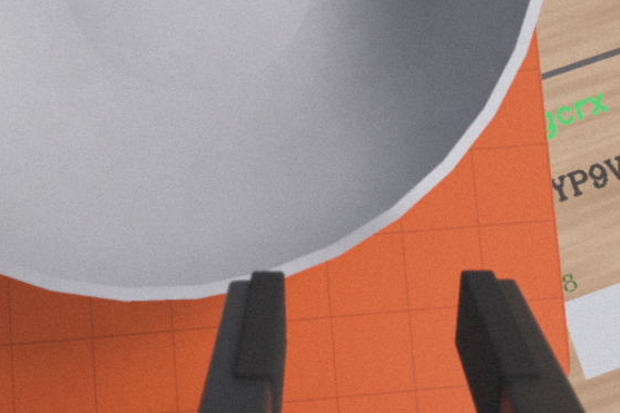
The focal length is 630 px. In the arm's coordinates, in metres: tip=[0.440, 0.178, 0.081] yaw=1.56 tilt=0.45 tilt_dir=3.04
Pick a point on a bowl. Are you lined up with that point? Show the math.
Bowl: at (176, 74)
Where the gripper would land: (344, 273)
Offset right in the image: about -0.053 m
Offset up in the image: about 0.063 m
Image right, in the arm's axes = (cos(yaw), sin(yaw)) = (cos(1.56), sin(1.56)) = (0.011, 1.000)
Image up, in the arm's axes = (-sin(yaw), cos(yaw)) = (-1.000, 0.011)
Move = offset right * image right + offset up * image up = -0.053 * (0.011, 1.000) + 0.063 * (-1.000, 0.011) = (-0.064, -0.052) m
New position = tip + move = (0.440, 0.178) + (-0.064, -0.052) = (0.376, 0.126) m
Distance to move = sqrt((-0.064)^2 + (-0.052)^2) = 0.082 m
Lined up (within 0.02 m)? 0.082 >= 0.02, so no
